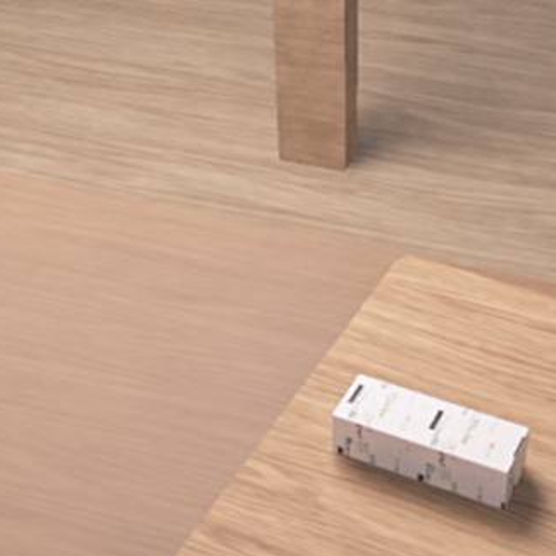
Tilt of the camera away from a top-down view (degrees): 52
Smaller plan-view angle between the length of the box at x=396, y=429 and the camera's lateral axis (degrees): 28
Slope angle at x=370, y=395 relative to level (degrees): 0
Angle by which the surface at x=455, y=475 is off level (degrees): 90
